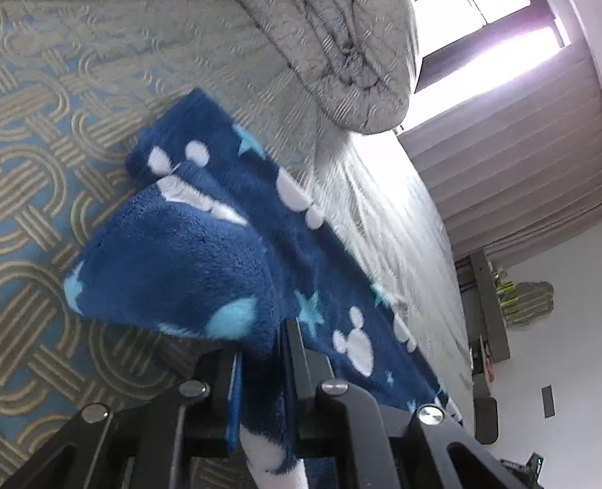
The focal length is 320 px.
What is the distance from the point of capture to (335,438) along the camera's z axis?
0.064 metres

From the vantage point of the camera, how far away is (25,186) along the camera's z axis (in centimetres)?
14.0

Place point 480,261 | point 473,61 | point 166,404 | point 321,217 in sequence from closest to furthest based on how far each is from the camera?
point 166,404 < point 321,217 < point 473,61 < point 480,261

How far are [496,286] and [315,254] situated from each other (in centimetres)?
271.6

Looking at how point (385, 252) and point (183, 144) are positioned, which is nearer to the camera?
point (183, 144)

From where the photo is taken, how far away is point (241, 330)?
95mm

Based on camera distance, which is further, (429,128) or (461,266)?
(461,266)

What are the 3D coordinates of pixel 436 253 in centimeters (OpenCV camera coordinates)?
(48.8, 3.0, 106.9)

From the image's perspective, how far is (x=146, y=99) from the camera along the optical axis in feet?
0.841

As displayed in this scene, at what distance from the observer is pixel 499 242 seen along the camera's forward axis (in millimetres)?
2563

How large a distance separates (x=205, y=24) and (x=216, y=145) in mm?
270

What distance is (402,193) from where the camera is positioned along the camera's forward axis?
0.951m

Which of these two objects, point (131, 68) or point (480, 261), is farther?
point (480, 261)

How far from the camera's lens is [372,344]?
0.397 metres

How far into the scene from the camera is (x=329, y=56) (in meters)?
0.577

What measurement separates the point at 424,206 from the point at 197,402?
4.314 feet

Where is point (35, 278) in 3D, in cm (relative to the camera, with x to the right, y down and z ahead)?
(-14.6, 1.8, 13.0)

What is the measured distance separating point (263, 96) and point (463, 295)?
10.477ft

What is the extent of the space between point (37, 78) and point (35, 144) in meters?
0.072

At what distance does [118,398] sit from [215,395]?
121 mm

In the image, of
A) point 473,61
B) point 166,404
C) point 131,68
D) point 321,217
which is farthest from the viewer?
point 473,61

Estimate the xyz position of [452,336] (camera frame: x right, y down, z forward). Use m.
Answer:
(0.475, 0.277, 0.876)

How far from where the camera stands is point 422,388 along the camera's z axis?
0.477 m
